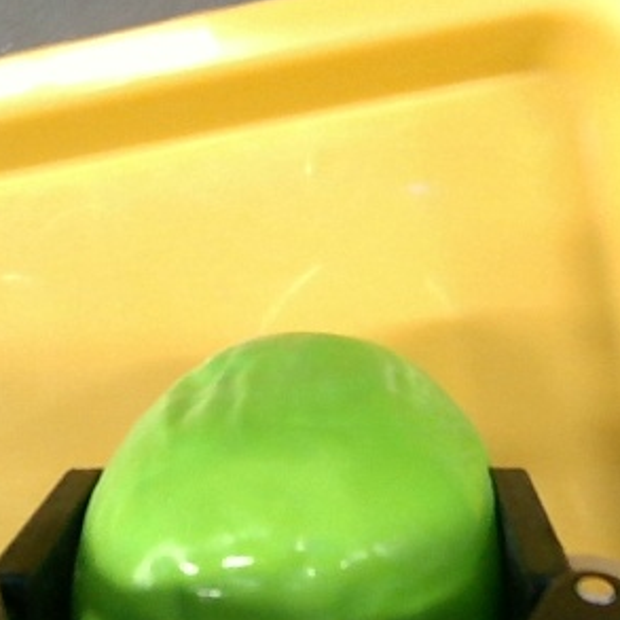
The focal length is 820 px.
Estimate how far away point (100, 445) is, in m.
0.226
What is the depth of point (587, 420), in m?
0.209
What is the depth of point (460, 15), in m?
0.177
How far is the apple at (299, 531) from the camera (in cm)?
12.9
